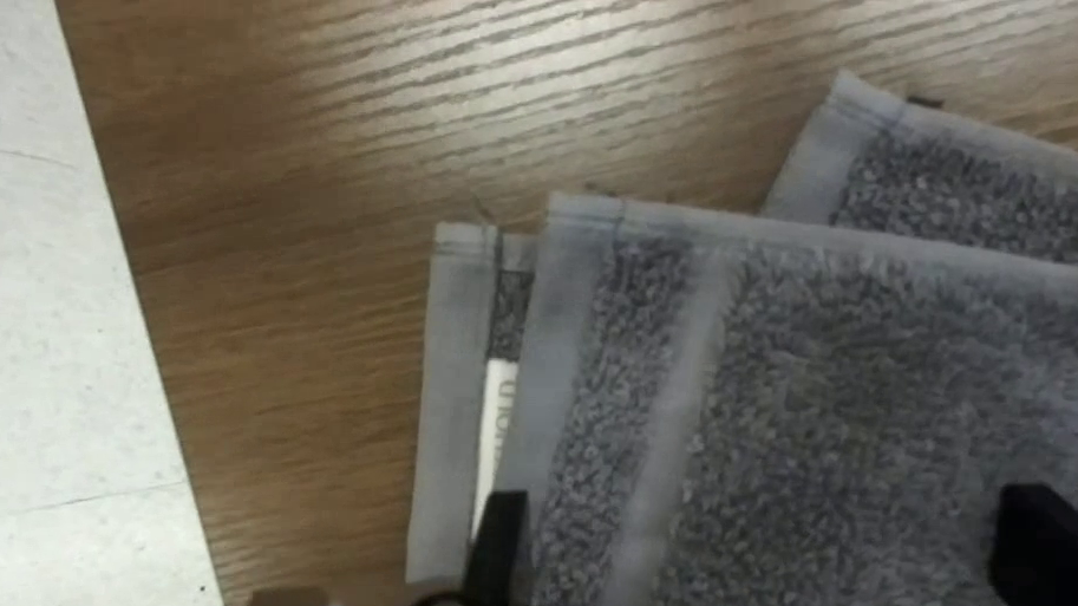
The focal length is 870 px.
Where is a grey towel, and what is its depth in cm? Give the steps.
Location: (482, 258)
Edge pixels: (445, 577), (486, 227)
Size in pixels = √((486 − 445)² + (577 − 227)²) = 352 px
Actual size ≈ 8.2 cm
Distance from the camera = focal length × actual size / size in pixels = 870 × 8.2 / 352 = 20.3 cm
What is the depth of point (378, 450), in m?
0.207
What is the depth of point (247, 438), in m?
0.210
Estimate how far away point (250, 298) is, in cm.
20.4
